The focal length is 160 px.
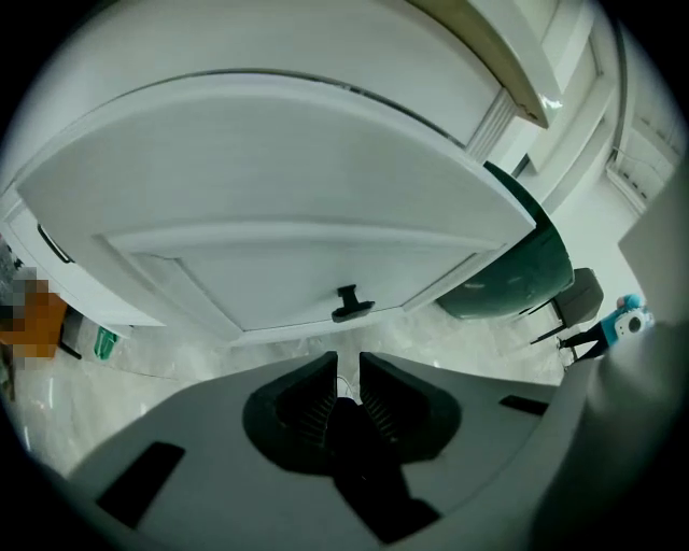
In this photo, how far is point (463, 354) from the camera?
2.590 ft

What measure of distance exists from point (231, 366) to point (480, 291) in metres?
1.047

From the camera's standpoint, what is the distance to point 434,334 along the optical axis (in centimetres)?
78.4

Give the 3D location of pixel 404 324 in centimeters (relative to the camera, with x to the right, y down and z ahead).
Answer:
(28.6, 24.7, 75.1)

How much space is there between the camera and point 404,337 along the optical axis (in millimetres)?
719

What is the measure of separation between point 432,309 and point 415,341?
24.1cm

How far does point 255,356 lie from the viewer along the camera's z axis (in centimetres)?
49.7

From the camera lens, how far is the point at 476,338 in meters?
0.881

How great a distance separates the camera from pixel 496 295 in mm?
542

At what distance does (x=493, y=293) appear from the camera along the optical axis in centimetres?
55.3

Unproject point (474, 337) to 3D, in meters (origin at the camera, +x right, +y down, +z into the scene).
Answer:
(0.856, 0.422, 0.878)

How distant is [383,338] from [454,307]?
0.466 meters

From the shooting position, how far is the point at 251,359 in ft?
1.594

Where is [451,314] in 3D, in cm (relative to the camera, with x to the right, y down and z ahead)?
(64.0, 24.6, 86.8)

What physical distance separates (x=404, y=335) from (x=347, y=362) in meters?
0.316

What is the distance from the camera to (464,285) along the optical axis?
704 mm
